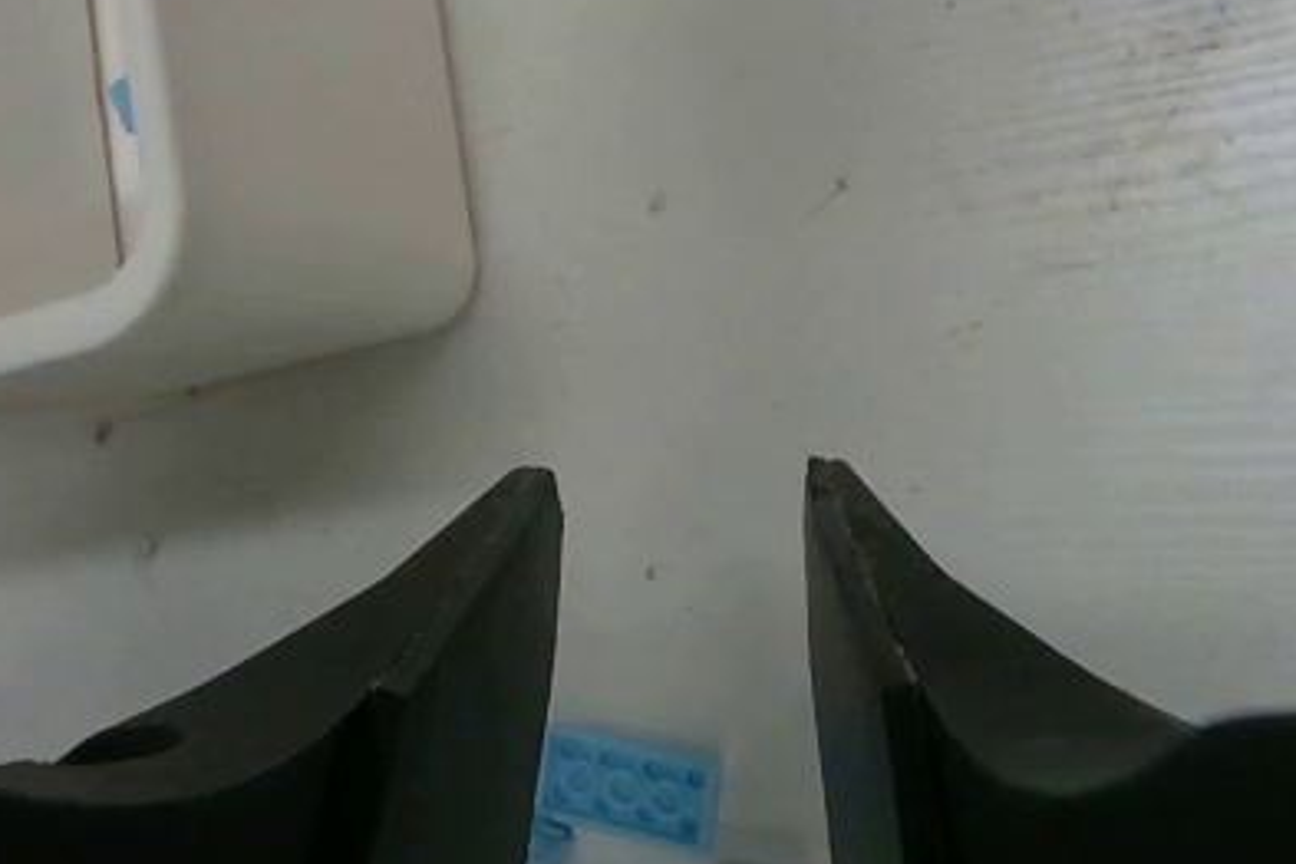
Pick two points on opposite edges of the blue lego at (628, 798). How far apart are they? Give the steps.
Actual size ≈ 1.5 cm
Edges: (622, 829), (640, 742)
Size in pixels = √((640 - 622)² + (829 - 742)²) = 89 px
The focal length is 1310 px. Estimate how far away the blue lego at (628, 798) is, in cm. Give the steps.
Depth = focal length × actual size / size in pixels = 1310 × 1.5 / 89 = 22.1 cm
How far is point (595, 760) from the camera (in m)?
0.221
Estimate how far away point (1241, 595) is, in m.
0.193
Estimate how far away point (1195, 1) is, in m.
0.200
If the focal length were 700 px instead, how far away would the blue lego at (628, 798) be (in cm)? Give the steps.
Depth = focal length × actual size / size in pixels = 700 × 1.5 / 89 = 11.8 cm
